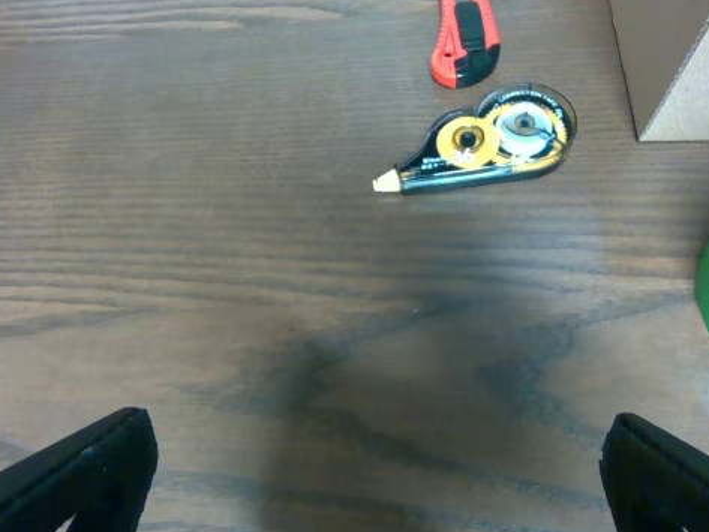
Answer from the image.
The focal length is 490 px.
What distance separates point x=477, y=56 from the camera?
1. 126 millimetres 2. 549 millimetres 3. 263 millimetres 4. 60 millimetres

3

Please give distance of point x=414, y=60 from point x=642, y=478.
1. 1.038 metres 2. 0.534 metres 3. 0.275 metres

3

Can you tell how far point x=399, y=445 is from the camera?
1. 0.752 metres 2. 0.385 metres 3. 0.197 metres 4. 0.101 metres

3

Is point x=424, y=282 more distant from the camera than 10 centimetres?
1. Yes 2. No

1

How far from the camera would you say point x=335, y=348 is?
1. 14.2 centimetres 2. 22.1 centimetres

2

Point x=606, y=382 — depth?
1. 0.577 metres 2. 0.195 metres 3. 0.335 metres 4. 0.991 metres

2

